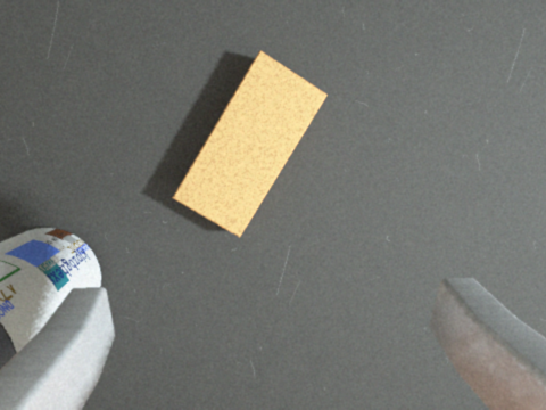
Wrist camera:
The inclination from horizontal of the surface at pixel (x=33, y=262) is 90°.
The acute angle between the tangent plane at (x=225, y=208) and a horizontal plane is 0°.
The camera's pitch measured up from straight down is 11°.
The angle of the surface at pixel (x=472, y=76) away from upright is 90°.
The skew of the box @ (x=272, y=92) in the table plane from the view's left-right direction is 58°.
